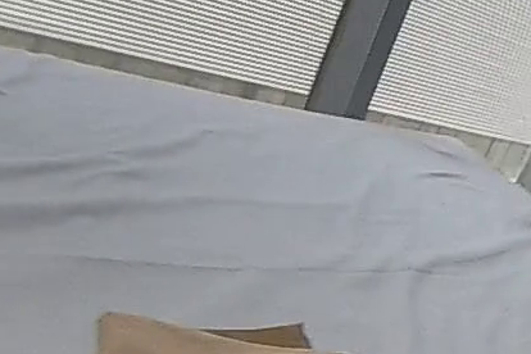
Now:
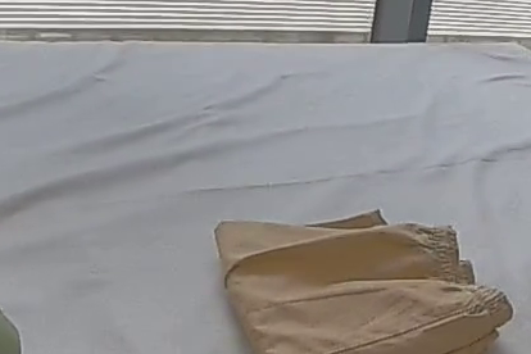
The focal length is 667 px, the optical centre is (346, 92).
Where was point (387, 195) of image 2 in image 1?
[309, 301]
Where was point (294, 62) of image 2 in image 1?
[222, 120]
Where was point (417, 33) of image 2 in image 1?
[356, 114]
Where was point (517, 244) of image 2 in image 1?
out of view
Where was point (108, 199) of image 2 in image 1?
out of view
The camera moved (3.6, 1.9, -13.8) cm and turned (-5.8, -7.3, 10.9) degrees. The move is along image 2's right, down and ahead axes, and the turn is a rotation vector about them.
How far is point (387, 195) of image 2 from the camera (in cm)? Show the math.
In image 1: (309, 301)
Lens distortion: too large to triangulate
Estimated depth ≈ 89.1 cm
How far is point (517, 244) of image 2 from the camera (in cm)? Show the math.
In image 1: out of view, so can't triangulate
Estimated depth ≈ 82.1 cm
